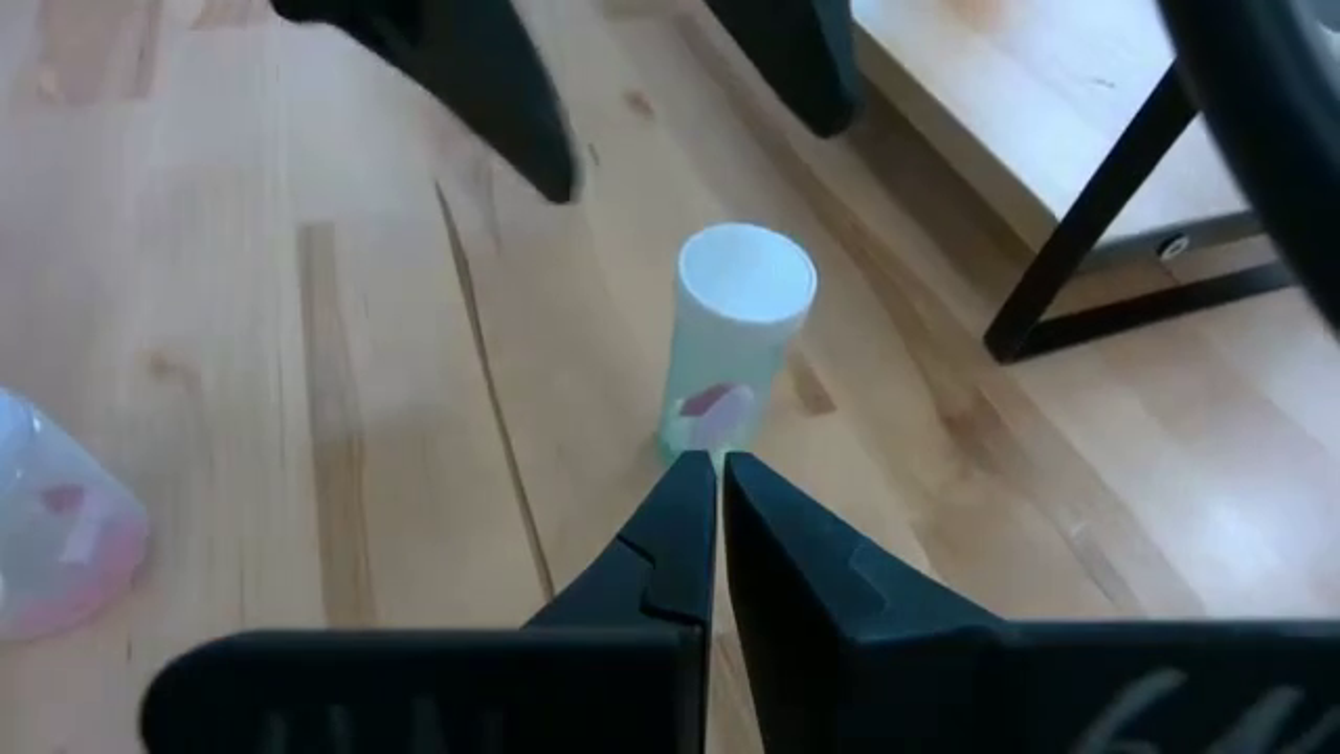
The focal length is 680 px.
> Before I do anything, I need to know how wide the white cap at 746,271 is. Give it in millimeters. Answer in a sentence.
In reality, the white cap at 746,271 is 25 millimeters wide.
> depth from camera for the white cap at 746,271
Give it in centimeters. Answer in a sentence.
The white cap at 746,271 appears at a camera distance of 12.6 centimeters.
